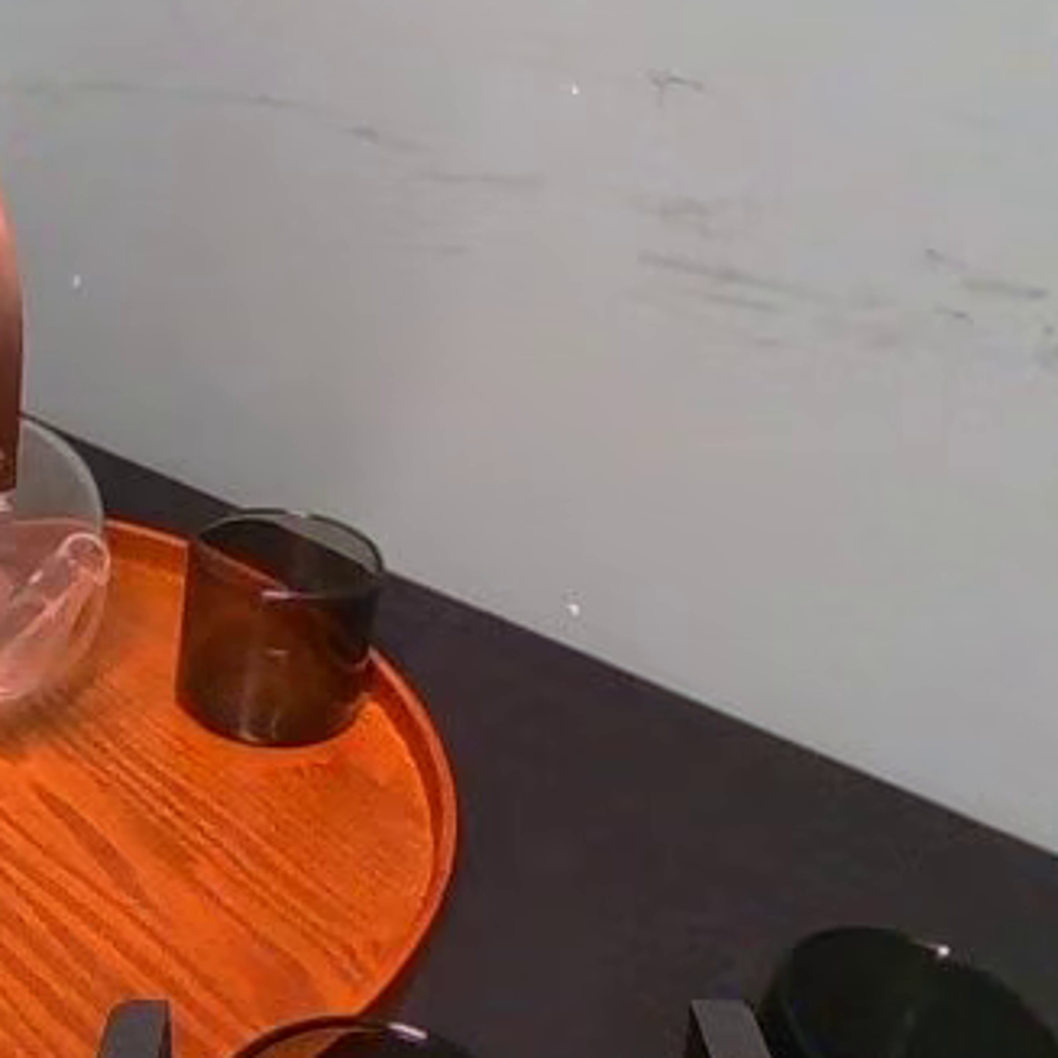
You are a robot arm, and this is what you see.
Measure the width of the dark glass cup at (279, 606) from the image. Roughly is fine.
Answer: Roughly 6 cm.
